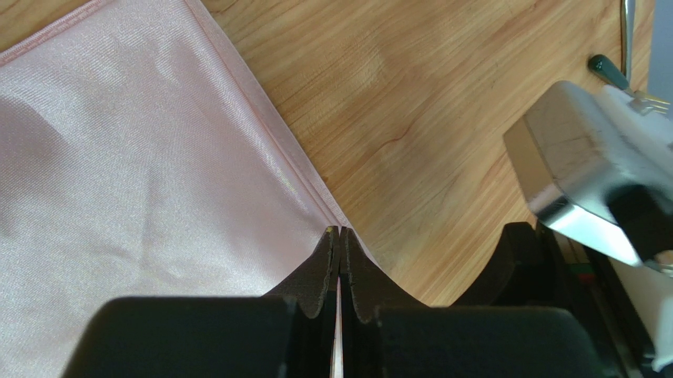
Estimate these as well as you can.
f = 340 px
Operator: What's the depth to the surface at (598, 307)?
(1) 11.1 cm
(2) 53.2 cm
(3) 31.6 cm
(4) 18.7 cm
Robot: (1)
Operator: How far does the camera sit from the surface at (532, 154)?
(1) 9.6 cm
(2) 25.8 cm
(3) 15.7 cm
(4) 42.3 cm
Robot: (1)
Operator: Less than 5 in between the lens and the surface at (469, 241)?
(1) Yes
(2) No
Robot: (2)
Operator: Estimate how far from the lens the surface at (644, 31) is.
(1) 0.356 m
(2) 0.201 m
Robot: (1)
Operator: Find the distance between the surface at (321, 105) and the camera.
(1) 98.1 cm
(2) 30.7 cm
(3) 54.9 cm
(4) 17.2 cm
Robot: (4)
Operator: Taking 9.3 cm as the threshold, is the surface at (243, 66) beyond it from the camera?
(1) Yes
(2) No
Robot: (1)
